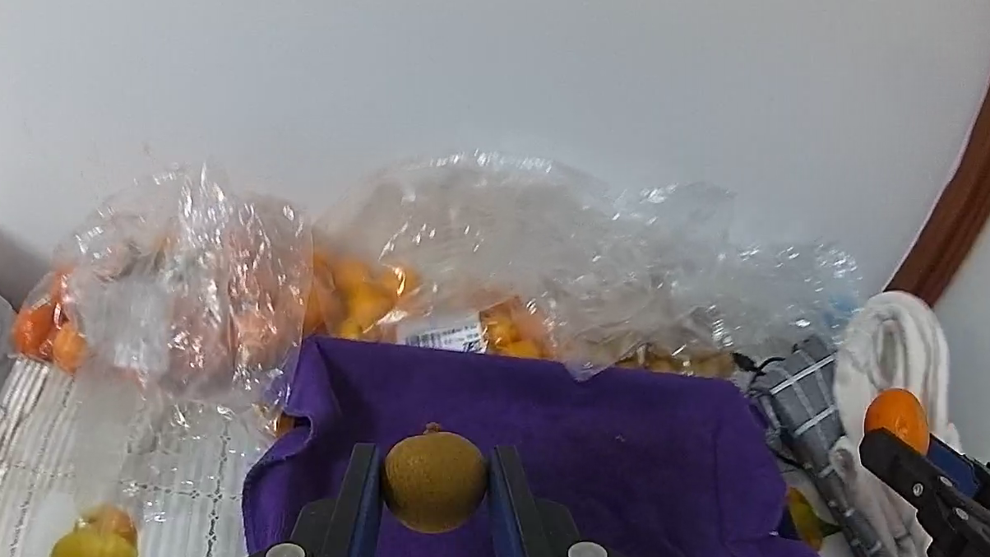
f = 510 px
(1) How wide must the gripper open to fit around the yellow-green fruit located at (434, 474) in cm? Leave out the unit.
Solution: 2.4
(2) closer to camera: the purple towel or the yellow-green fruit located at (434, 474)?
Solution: yellow-green fruit
